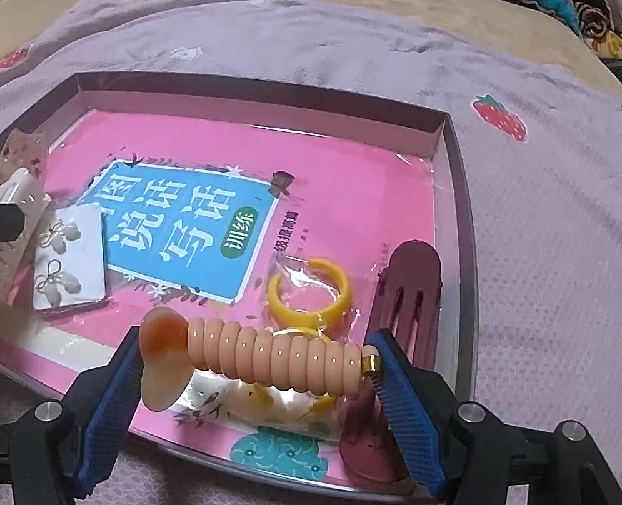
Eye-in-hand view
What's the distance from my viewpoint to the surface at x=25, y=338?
Close to 15.0 cm.
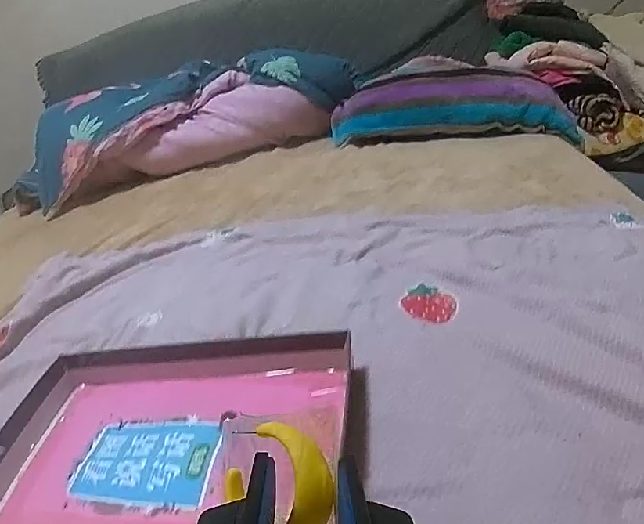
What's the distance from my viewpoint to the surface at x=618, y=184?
Close to 74.7 cm.
